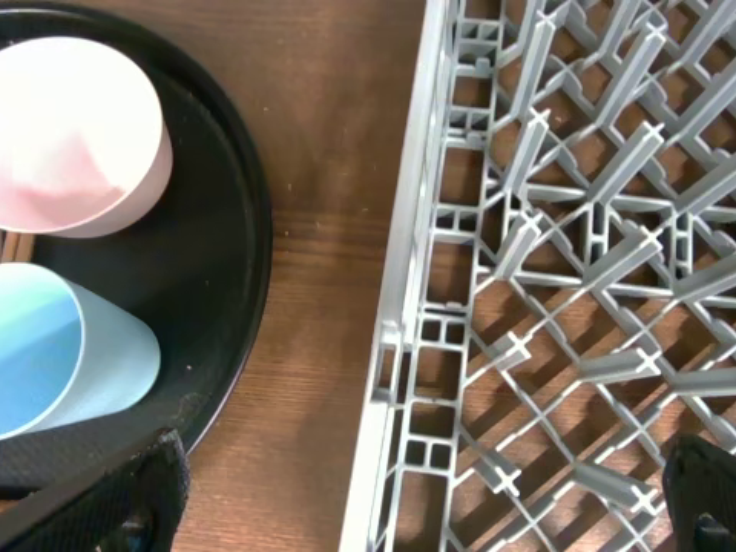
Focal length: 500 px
Input: Tell me the horizontal and vertical moves to align the end effector with the pinkish cup at (52, 152). Measure in centimeters. Use a full sentence.
Output: Lining up the fingers on the pinkish cup at (52, 152) means moving them 24.2 cm left and 1.0 cm up.
Input: Distance from the jaw tips to the small black tray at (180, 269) along the approach axis in centimeters? Use a full sentence.
Output: The approach-axis offset between the TCP and the small black tray is 21.2 cm.
Input: Moving forward 35 cm along where it's aimed, does the hand stay short of the light-blue cup at (46, 358)? (yes/no)
Output: no
Input: How far does the pinkish cup at (52, 152) lie from the point of view of this shot in centimeters? Use a full sentence.
Output: From the viewpoint of this photo, the pinkish cup at (52, 152) is 32.3 cm away.
Input: gripper to the light-blue cup at (46, 358): go left or go right? Use a full sentence.
Output: The lateral correction needed for the light-blue cup at (46, 358) is to the left.
Input: What's the horizontal offset of the small black tray from the tool tip in this view in centimeters? Use a full sentence.
Output: Relative to the jaws, the side-to-side position of the small black tray is 15.1 cm left.
